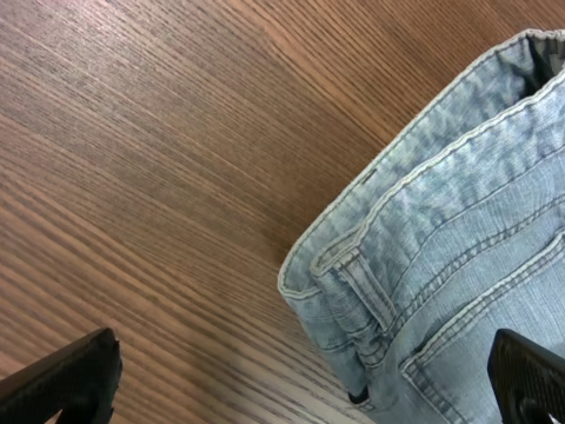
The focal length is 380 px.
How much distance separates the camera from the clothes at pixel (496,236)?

20.5 centimeters

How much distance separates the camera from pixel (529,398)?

7.7 centimeters

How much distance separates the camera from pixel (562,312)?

22.1 centimeters

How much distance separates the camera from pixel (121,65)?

18.5 centimeters

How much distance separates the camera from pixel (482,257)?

20.5 centimeters

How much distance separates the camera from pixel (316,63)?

19.8 centimeters

